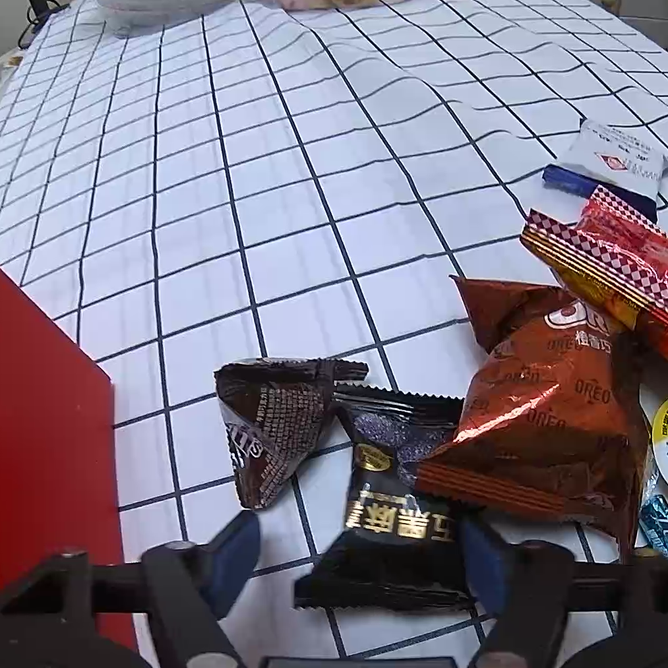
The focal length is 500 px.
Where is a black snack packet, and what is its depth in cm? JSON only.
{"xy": [397, 556], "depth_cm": 13.4}
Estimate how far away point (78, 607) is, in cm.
6.7
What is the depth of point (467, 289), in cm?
17.0
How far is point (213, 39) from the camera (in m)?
0.36
